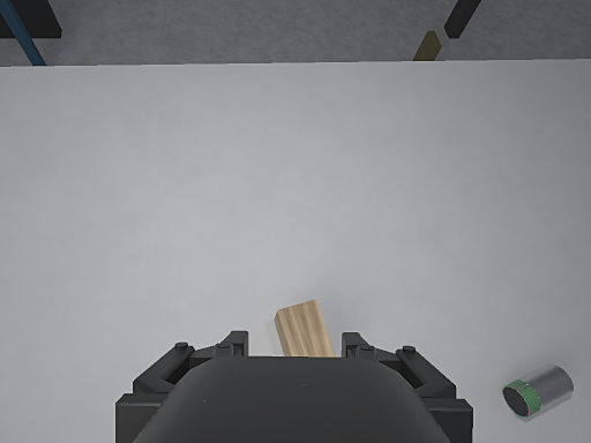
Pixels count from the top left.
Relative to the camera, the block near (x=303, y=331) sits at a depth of 0.360 meters.
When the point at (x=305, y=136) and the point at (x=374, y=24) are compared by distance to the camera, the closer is the point at (x=305, y=136).
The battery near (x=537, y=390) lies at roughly 0.381 meters from the camera.
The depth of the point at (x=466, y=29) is 2.180 meters.
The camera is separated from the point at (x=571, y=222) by 0.521 meters.
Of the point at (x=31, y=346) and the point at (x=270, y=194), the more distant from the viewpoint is the point at (x=270, y=194).
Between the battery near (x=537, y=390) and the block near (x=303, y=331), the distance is 0.247 meters.
